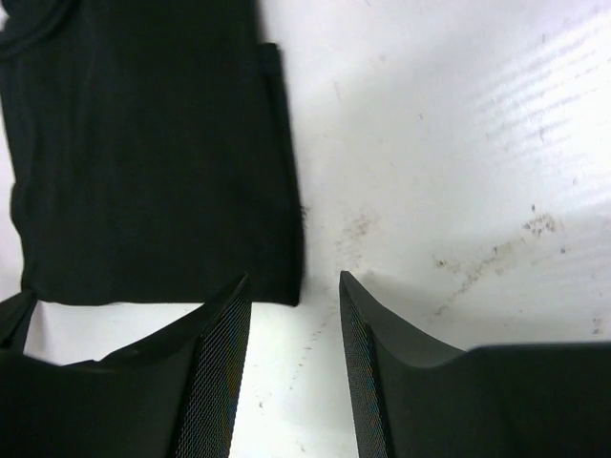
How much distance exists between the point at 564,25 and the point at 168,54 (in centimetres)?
20.4

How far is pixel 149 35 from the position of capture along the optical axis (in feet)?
0.772

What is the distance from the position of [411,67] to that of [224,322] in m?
0.113

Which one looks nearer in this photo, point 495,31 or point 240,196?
point 495,31

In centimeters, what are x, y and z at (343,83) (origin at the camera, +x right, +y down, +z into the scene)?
(1.5, -6.3, 15.9)

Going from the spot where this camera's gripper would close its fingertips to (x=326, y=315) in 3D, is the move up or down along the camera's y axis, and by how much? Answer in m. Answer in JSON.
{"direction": "down", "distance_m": 0.020}

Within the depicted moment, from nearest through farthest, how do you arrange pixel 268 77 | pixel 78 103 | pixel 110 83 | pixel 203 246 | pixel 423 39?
pixel 423 39 → pixel 268 77 → pixel 203 246 → pixel 110 83 → pixel 78 103

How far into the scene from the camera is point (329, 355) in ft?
0.589

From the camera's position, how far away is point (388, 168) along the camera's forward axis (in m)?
0.151

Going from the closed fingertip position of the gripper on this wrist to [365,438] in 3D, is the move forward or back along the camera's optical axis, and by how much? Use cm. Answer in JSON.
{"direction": "back", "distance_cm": 7.0}

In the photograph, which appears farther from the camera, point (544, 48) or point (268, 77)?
point (268, 77)

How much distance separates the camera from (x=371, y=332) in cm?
8.7

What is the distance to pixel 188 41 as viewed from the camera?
0.213 meters

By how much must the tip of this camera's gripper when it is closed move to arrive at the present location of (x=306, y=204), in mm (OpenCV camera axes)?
(5, -32, 29)

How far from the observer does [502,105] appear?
0.123 m

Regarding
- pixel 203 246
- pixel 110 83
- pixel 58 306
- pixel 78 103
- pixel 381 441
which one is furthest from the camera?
pixel 58 306

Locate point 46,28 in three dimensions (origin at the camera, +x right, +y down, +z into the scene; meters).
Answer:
(-0.227, -0.178, 0.323)

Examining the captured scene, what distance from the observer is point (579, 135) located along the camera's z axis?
111 millimetres

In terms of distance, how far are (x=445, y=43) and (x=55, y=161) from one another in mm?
344

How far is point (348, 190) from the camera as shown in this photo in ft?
0.534

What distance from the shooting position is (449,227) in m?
0.138

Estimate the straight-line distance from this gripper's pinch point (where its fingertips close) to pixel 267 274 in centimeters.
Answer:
4.8

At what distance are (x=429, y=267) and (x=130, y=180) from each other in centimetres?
21.9

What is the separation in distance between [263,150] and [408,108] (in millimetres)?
75

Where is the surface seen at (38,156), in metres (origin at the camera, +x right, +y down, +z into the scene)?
(-0.259, -0.073, 0.358)

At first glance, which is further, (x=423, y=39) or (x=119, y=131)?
(x=119, y=131)

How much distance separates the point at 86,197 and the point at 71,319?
15.7 centimetres
